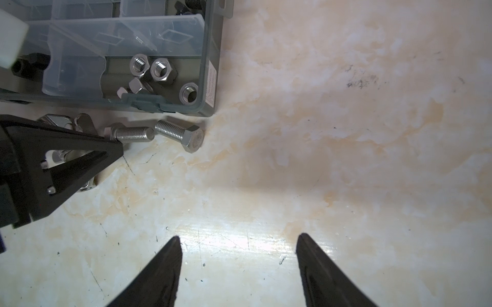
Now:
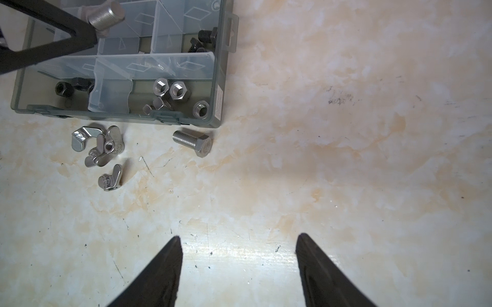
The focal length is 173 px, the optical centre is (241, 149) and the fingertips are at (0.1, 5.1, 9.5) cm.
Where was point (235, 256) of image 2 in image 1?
[232, 269]
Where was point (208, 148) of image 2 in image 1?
[198, 142]
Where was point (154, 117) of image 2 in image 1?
[129, 102]
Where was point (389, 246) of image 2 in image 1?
[416, 260]
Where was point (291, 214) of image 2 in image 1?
[298, 220]
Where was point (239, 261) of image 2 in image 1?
[237, 274]
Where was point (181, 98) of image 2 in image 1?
[165, 80]
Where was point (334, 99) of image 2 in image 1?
[354, 81]
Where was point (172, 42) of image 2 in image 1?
[151, 6]
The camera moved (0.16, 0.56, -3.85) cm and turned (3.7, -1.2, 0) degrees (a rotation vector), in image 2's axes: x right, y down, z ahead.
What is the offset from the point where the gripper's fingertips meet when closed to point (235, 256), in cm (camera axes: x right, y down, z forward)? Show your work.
Match in image 1: (232, 269)
Lens distortion: small
With the camera's turn undone = (232, 269) rotated by (-3.7, 1.2, 0) degrees = (235, 286)
Shift in y = 286 - 256 = 30 px
Pixels from centre = 286 - 149 = 137 px
Depth = (focal length * move down - pixels from centre * move ahead) / shift = (173 * 0.56 - 137 * (-3.85)) / 30 = (96.88 - (-527.45)) / 30 = 624.33 / 30 = 20.8 cm
Right of the camera: about -0.7 cm
Down from the camera: about 12.1 cm
Offset = (right, down, depth) - fingertips = (-0.7, 12.1, 20.8) - (0.1, 5.1, 9.5) = (-0.8, 7.0, 11.3) cm
Between the fingers? no
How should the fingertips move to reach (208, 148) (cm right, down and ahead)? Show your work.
Match in image 1: (198, 142)
Lens distortion: small
With the camera's turn undone = (198, 142) rotated by (-3.7, 1.2, 0) degrees = (202, 153)
Shift in x = 202 - 208 = -6 px, too small to triangulate
Estimated depth: about 22.3 cm
Right of the camera = (x - centre x) * depth / focal length = (208 - 241) * 22.3 / 173 = -4.3 cm
Down from the camera = (y - centre y) * depth / focal length = (148 - 149) * 22.3 / 173 = -0.1 cm
Offset = (right, down, depth) - fingertips = (-4.3, -0.1, 22.3) - (0.1, 5.1, 9.5) = (-4.4, -5.2, 12.8) cm
Between the fingers? no
